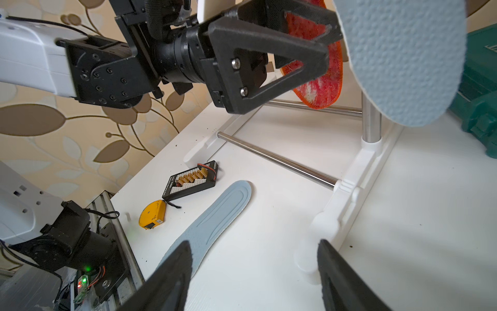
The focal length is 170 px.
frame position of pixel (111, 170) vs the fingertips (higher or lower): Higher.
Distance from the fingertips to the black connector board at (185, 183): 38.3 centimetres.
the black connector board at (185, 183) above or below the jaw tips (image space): Above.
